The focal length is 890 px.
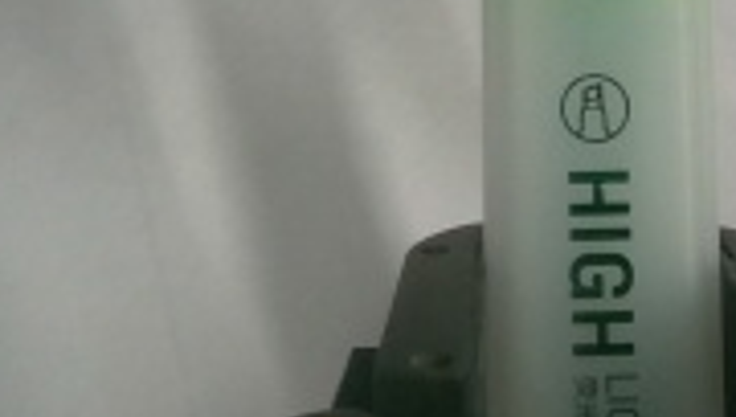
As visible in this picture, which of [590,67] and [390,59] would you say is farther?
[390,59]

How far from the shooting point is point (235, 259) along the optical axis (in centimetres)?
15.7

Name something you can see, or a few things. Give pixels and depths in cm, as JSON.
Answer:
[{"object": "highlighter", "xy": [603, 316], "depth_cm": 7.6}]

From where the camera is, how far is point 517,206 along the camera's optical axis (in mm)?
77

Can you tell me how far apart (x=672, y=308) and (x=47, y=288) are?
0.353 ft

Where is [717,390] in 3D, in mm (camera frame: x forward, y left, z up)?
(79, -33, -17)

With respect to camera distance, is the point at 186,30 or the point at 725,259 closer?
the point at 725,259

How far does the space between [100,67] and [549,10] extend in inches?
4.43

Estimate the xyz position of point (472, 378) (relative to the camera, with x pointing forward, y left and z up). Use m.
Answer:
(0.070, -0.008, -0.013)

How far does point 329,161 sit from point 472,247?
0.079 m

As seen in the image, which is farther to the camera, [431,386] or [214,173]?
[214,173]

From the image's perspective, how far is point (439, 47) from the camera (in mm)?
182

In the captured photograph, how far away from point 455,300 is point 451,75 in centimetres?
10.5

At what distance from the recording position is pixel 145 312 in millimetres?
151

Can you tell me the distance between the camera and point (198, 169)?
163 millimetres

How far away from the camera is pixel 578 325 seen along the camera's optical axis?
0.249 feet

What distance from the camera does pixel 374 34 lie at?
7.11 inches

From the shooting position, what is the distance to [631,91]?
7.4cm
